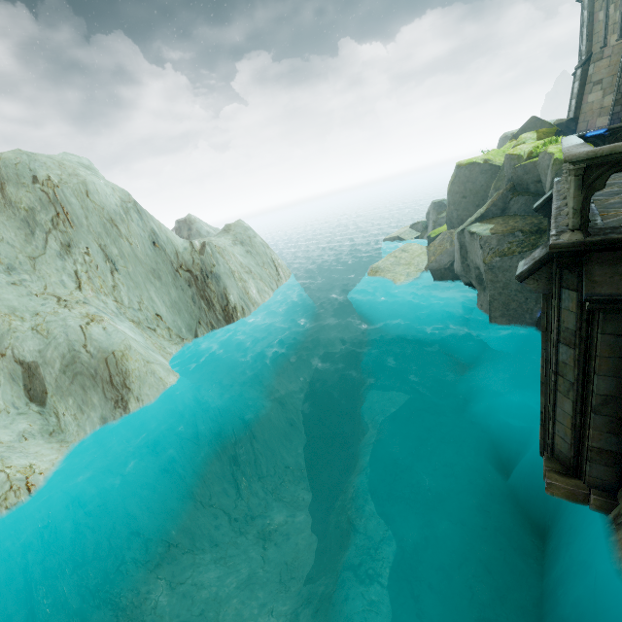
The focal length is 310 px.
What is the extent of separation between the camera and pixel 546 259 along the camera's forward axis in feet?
18.6

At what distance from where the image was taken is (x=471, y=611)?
27.3 ft

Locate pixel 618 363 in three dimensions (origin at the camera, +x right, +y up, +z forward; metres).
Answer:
(5.20, -0.89, 5.25)

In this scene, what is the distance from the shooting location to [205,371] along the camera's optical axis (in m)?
20.3

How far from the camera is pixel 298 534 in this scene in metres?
15.3

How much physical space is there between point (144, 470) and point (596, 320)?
638 inches

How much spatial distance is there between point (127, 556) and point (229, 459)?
246 inches

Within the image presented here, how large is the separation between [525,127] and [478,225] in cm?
1303

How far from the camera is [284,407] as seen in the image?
2122 cm

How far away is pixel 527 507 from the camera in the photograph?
34.3ft

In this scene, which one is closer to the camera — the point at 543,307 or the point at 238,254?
the point at 543,307

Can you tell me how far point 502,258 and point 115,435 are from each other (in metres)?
18.5

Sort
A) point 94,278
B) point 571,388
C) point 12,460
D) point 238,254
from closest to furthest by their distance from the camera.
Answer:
point 571,388, point 12,460, point 94,278, point 238,254

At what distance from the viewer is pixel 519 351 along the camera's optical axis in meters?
13.8

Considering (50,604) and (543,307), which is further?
(50,604)

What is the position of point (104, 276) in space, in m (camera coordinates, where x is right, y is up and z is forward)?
(-12.45, 2.08, 18.75)

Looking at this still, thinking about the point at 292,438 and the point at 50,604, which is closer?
the point at 50,604

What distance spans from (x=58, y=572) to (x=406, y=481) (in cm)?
1278

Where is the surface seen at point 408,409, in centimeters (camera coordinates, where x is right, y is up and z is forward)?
(495, -500, 1575)

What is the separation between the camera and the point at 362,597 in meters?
9.22

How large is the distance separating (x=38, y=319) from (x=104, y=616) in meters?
12.4

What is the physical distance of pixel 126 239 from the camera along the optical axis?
790 inches

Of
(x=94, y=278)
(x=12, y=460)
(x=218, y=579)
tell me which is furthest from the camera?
(x=94, y=278)
